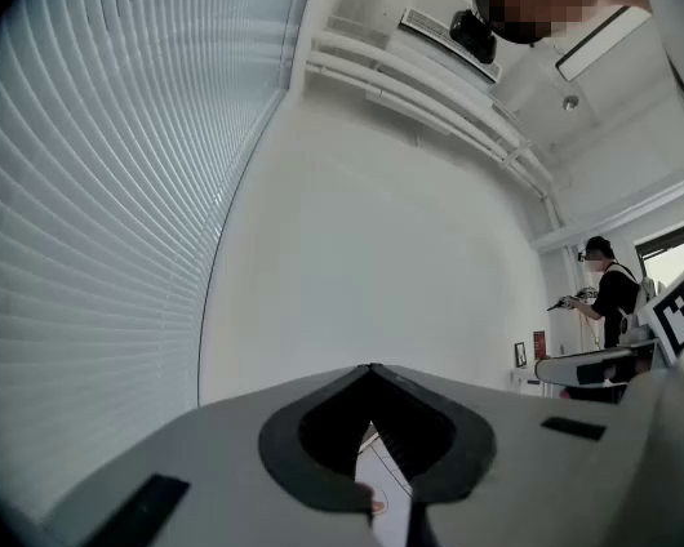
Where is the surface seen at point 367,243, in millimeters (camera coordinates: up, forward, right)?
(167, 1052, 137)

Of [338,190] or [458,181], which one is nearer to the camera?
[338,190]

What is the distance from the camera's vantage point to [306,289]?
91.0cm

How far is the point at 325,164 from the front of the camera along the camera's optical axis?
111.7cm

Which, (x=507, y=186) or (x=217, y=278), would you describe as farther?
(x=507, y=186)

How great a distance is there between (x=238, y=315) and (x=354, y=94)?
1.993 metres

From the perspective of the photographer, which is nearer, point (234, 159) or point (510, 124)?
point (234, 159)

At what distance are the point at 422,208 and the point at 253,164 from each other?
41.55 inches

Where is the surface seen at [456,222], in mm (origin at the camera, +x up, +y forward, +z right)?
(391, 1296, 857)

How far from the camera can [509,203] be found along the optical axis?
166.2 cm

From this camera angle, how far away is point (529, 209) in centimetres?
183.2

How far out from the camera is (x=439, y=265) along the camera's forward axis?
1150 millimetres

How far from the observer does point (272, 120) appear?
31.03 inches

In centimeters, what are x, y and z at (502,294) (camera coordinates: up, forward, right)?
(-17.7, 126.4, 129.0)

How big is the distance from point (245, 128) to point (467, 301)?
1.518 metres

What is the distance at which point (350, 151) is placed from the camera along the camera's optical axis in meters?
1.196

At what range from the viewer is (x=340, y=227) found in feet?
3.390

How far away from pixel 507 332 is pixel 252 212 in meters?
1.910

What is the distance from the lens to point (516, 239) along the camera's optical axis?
1528mm

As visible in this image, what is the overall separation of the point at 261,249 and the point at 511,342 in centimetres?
188.7

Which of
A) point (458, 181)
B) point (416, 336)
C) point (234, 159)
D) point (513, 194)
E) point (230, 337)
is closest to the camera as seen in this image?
point (234, 159)

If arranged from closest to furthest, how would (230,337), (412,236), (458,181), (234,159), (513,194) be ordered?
(234,159), (230,337), (412,236), (458,181), (513,194)

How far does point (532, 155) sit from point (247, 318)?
2709 mm
